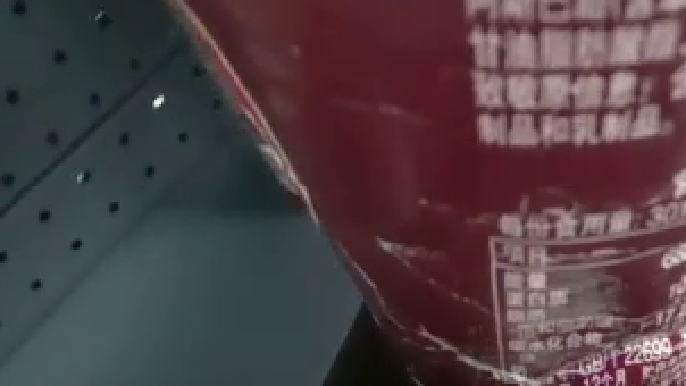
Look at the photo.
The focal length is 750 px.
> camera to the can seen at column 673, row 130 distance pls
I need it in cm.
4.0 cm
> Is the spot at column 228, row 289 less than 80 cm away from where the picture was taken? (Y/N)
Y
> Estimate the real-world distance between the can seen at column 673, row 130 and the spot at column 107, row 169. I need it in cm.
35.3 cm
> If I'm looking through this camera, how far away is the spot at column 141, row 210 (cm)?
39.0 cm
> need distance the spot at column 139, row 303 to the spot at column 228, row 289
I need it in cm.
4.1 cm
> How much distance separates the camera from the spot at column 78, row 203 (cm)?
36.4 cm
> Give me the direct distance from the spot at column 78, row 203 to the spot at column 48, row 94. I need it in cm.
5.1 cm
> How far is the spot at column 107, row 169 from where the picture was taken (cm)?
37.0 cm
